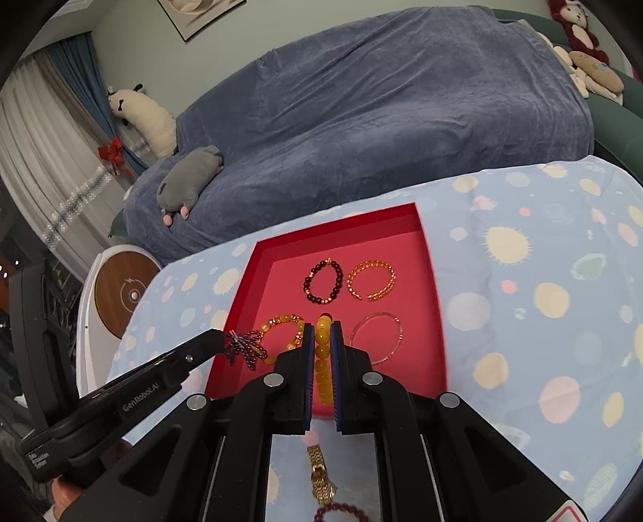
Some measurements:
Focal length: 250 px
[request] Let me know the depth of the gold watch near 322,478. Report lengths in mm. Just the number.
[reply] 165
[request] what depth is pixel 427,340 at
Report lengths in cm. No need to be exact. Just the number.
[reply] 22
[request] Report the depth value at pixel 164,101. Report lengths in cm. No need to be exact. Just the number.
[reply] 120
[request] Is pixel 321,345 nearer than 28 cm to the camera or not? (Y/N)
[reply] Y
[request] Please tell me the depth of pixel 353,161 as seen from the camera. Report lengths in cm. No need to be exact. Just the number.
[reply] 75
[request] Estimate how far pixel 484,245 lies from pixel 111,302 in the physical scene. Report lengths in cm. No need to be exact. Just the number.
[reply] 130
